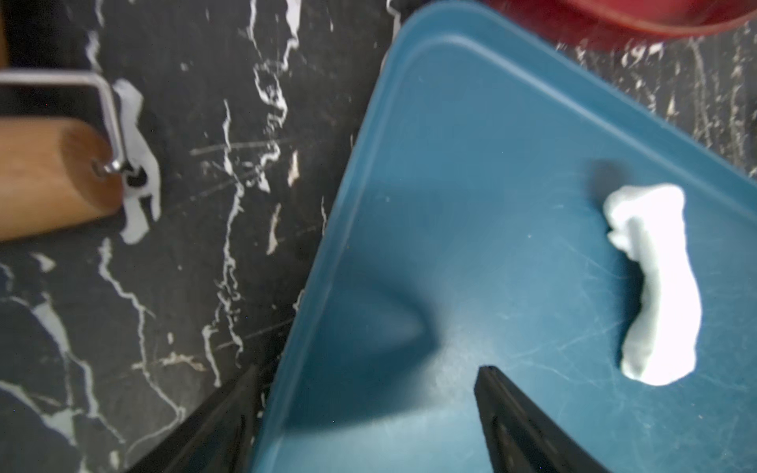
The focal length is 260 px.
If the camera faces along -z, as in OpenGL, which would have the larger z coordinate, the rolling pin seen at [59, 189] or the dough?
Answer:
the rolling pin
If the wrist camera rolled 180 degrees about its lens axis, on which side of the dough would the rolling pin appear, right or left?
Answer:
right
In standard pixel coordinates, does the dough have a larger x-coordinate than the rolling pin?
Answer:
yes
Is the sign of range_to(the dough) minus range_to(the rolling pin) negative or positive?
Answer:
positive
